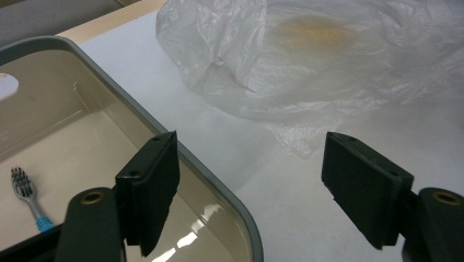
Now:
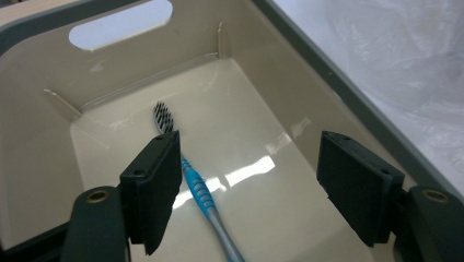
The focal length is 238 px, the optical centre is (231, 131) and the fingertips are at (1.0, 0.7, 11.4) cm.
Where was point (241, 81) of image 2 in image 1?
[112, 129]
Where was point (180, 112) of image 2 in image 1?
[43, 174]
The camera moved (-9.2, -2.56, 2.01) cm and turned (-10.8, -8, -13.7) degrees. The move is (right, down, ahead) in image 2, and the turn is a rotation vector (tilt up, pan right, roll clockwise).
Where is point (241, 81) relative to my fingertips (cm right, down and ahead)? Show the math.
In image 1: (112, 129)
Lens distortion: small
Without the rotation = (112, 129) rotated by (10.8, 8, 13.7) degrees = (157, 61)
Parallax in x = 157 − 241 = -84 px
Pixels from centre = 157 − 231 = -74 px
Depth = (focal length × move right − pixels from centre × move ahead) / parallax = (238 × (-9.2) − (-74) × 2.01) / (-84) = (-2189.6 − (-148.74)) / (-84) = -2040.86 / (-84) = 24.3 cm
Right of the camera = (x − centre x) × depth / focal length = (241 − 231) × 24.3 / 238 = 1.0 cm
Down from the camera = (y − centre y) × depth / focal length = (81 − 131) × 24.3 / 238 = -5.1 cm
Offset = (right, down, depth) − fingertips = (1.0, -5.1, 24.3) − (1.0, 0.7, 11.4) = (0.0, -5.8, 12.9) cm
Between the fingers? no
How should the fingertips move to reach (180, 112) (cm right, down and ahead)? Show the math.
In image 1: (43, 174)
Lens distortion: small
Without the rotation = (43, 174) rotated by (10.8, 8, 13.7) degrees = (92, 90)
Parallax in x = 92 − 180 = -88 px
Pixels from centre = 92 − 231 = -139 px
Depth = (focal length × move right − pixels from centre × move ahead) / parallax = (238 × (-9.2) − (-139) × 2.01) / (-88) = (-2189.6 − (-279.39)) / (-88) = -1910.21 / (-88) = 21.7 cm
Right of the camera = (x − centre x) × depth / focal length = (180 − 231) × 21.7 / 238 = -4.7 cm
Down from the camera = (y − centre y) × depth / focal length = (112 − 131) × 21.7 / 238 = -1.7 cm
Offset = (right, down, depth) − fingertips = (-4.7, -1.7, 21.7) − (1.0, 0.7, 11.4) = (-5.7, -2.4, 10.3) cm
Between the fingers? no
